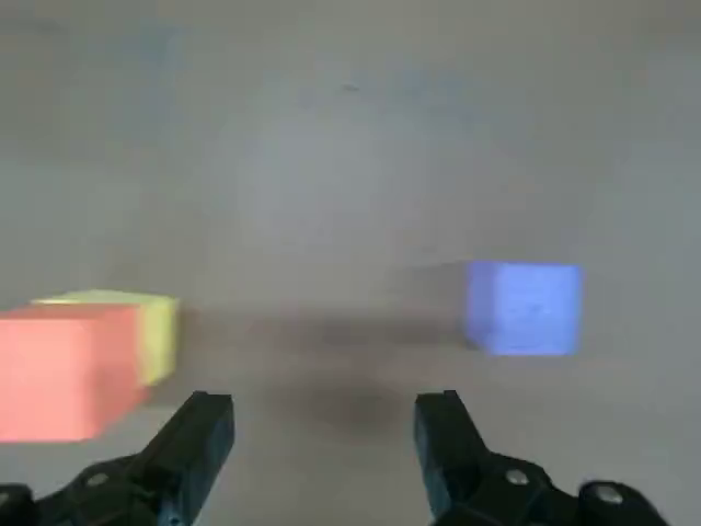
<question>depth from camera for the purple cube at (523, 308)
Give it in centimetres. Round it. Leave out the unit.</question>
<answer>27</answer>
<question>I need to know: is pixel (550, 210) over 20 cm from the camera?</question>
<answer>yes</answer>
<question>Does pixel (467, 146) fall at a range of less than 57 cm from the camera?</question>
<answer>yes</answer>
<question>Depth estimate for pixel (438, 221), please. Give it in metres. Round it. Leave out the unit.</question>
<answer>0.33</answer>
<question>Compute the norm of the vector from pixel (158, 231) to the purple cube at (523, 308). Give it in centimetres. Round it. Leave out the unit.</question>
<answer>27</answer>
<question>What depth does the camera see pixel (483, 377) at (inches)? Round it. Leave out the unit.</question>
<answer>13</answer>
